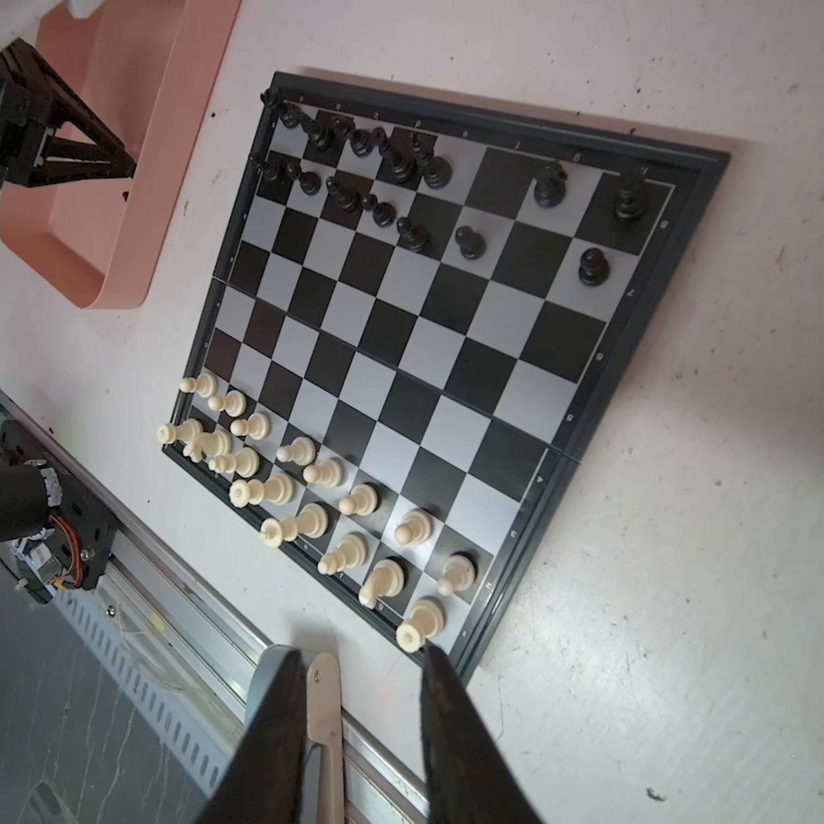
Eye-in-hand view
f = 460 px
Question: If the photo were rotated 180 degrees, which side of the black pawn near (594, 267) would the black chessman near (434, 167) be on, right or left?
Answer: right

Question: Turning the picture a quarter turn counterclockwise, is the black chessman then above or below the black pawn?
Answer: below

